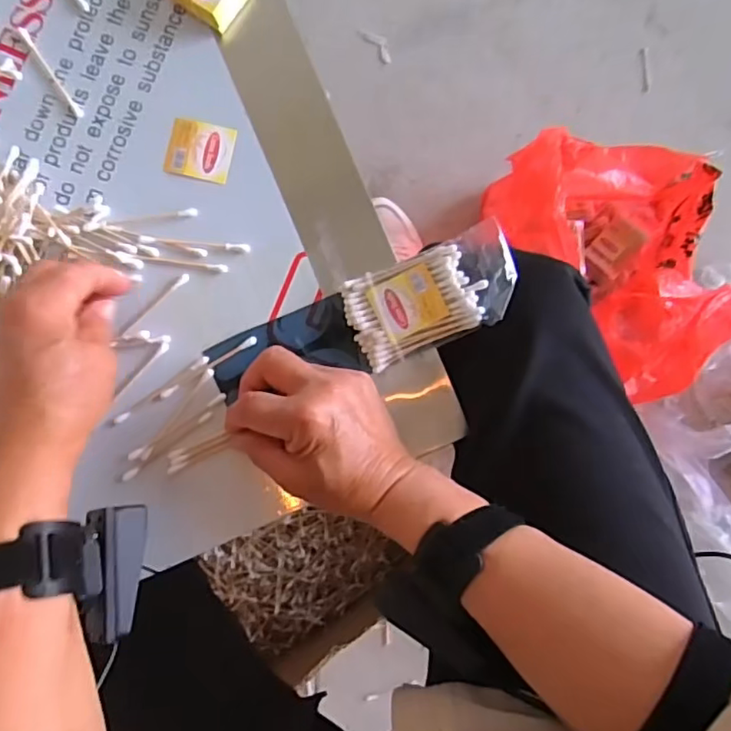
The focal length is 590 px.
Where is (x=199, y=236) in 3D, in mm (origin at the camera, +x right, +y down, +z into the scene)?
(-114, -88, 401)

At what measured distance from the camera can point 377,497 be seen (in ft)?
1.124

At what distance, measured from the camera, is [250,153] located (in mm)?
407

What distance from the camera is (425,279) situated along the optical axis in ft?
1.255

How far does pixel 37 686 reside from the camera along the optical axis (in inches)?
9.72

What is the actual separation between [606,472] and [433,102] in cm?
71.3

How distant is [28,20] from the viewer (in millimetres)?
406

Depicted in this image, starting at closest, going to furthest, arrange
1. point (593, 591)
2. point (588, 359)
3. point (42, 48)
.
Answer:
point (593, 591)
point (588, 359)
point (42, 48)

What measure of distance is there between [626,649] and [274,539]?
0.580 meters

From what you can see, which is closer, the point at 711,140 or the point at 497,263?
the point at 497,263

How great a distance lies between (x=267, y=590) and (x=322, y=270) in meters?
0.529

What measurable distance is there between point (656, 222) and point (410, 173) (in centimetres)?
35.6

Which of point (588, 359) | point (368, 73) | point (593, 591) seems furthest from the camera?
point (368, 73)

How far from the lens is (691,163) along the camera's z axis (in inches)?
27.83

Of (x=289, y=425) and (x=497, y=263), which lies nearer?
(x=289, y=425)

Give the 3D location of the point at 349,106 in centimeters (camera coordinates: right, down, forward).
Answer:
(-2.4, -39.6, 89.5)

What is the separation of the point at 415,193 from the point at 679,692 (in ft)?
2.430

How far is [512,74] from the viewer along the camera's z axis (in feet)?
2.944

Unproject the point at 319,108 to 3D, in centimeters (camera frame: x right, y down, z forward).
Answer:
(-3.2, -17.9, 40.8)

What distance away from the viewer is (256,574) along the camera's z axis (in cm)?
77.9

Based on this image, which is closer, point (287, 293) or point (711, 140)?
point (287, 293)

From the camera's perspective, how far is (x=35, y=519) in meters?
0.284

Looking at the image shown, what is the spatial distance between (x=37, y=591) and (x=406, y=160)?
774 mm
